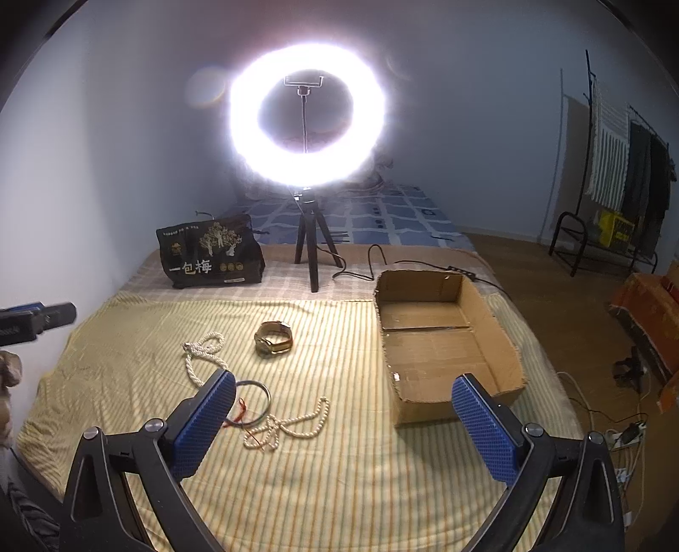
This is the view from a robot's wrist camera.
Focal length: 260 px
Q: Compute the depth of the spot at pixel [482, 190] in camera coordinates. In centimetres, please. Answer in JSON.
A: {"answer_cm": 157.4}
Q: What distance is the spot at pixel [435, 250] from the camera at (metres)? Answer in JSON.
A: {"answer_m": 0.687}
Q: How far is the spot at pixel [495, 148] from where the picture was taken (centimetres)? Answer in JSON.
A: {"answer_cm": 138.4}
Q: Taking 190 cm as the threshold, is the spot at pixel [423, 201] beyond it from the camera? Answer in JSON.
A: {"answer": false}
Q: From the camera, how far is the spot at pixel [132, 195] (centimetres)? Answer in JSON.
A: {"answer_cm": 53.9}
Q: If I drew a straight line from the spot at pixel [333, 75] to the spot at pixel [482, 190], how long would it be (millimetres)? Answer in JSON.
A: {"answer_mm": 1656}
